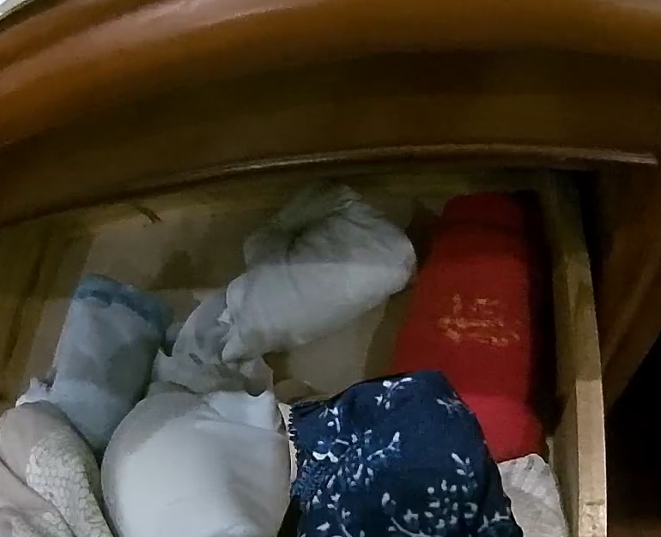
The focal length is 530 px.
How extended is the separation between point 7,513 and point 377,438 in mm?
204

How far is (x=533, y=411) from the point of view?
200 millimetres

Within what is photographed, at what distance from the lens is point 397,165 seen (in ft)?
0.512

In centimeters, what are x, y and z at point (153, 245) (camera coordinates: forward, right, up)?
(35.6, -12.3, 1.9)

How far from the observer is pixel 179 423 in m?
0.207

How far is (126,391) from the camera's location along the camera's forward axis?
0.263 metres

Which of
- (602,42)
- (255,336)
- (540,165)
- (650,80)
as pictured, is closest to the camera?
(602,42)

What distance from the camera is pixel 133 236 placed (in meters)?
0.368

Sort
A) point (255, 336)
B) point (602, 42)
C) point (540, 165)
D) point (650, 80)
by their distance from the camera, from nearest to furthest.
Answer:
point (602, 42) < point (650, 80) < point (540, 165) < point (255, 336)

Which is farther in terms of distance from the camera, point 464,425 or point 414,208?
point 414,208

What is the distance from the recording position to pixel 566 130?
0.129 m

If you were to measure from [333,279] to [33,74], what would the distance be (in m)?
0.181

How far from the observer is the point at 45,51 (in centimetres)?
9.1

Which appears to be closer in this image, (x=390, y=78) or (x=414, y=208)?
(x=390, y=78)

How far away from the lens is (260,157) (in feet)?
0.526

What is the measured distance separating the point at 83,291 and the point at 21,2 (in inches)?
8.95

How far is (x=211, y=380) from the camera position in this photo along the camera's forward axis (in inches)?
9.77

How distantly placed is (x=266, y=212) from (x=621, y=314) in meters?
0.223

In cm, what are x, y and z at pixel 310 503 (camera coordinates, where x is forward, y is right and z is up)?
(8.9, -0.4, -4.2)

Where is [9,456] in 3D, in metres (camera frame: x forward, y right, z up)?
(0.201, -0.151, -0.077)

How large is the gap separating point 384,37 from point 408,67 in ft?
0.143

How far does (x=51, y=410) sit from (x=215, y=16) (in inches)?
8.30

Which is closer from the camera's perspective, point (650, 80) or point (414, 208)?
point (650, 80)
